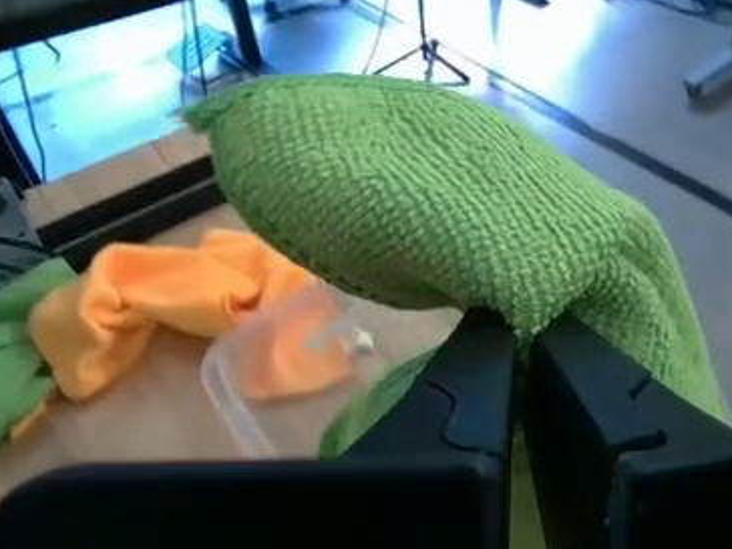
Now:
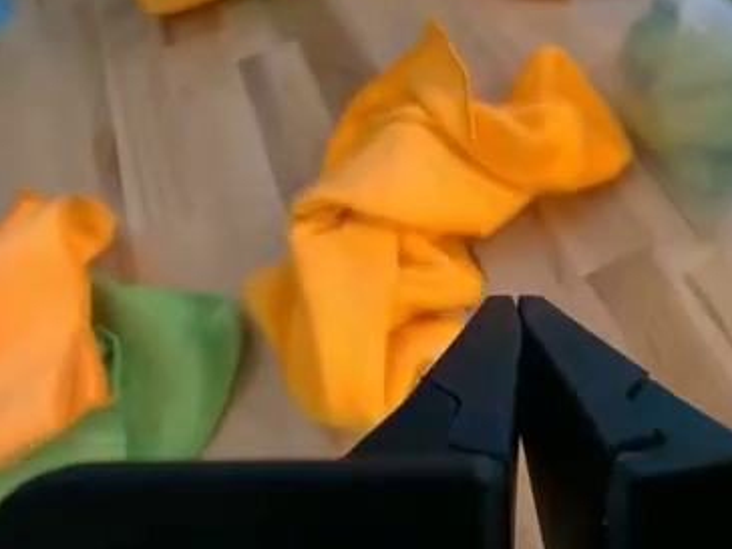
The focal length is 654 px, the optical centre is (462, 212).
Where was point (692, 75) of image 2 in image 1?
hidden
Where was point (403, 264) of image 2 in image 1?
out of view
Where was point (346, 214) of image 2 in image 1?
out of view
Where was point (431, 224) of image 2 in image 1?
out of view
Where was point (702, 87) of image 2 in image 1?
hidden
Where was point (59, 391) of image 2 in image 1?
out of view
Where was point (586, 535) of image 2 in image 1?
on the gripper
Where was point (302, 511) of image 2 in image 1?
on the gripper
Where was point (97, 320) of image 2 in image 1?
out of view
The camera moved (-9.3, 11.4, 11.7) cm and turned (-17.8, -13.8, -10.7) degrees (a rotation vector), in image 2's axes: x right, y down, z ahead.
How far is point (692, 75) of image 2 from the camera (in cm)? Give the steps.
In image 1: hidden, so can't triangulate
Depth by eye ≈ 30.3 cm
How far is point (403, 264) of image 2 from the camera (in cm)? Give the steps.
In image 1: out of view, so can't triangulate
Depth by eye ≈ 31.7 cm
